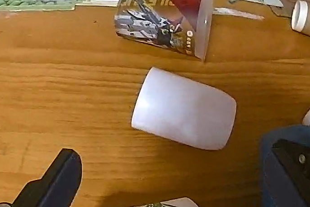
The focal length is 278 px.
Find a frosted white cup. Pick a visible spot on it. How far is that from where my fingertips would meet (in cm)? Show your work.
Where the fingertips would meet: at (169, 151), depth ≈ 13.1 cm
Frosted white cup: at (182, 108), depth ≈ 24.1 cm
Ahead = object depth − fingertip depth = 24.1 − 13.1 = 11.0 cm
Right of the fingertips ≈ 1.2 cm
Down from the fingertips ≈ -0.9 cm
Total distance = √(ahead² + right² + down²) = √(11.0² + 1.2² + (-0.9)²) = 11.1 cm
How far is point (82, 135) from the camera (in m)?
0.266
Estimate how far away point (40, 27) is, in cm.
35.5
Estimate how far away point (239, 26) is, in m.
0.419
